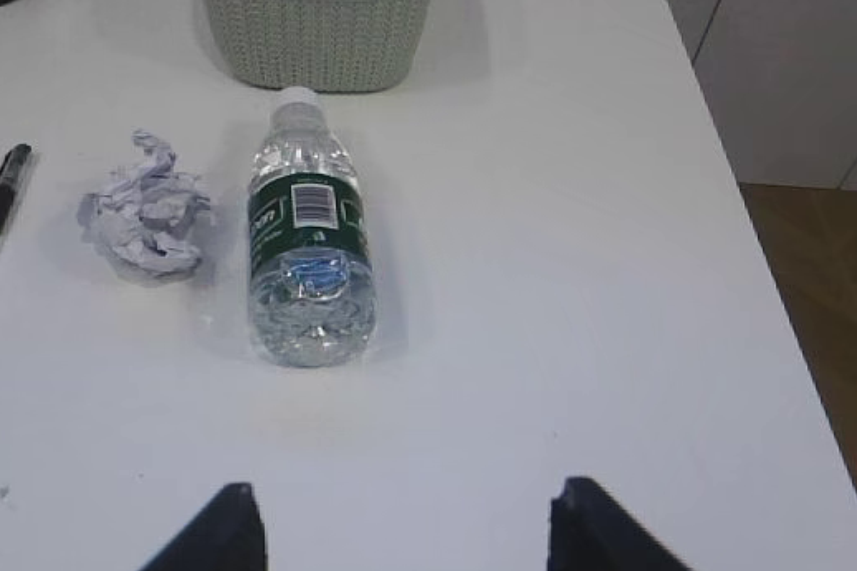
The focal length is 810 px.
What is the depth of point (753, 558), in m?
0.369
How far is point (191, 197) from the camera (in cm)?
43.1
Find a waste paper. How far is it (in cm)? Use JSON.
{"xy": [144, 224], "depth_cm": 40.8}
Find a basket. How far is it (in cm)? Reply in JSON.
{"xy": [318, 25], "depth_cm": 50.2}
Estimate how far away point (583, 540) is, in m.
0.100
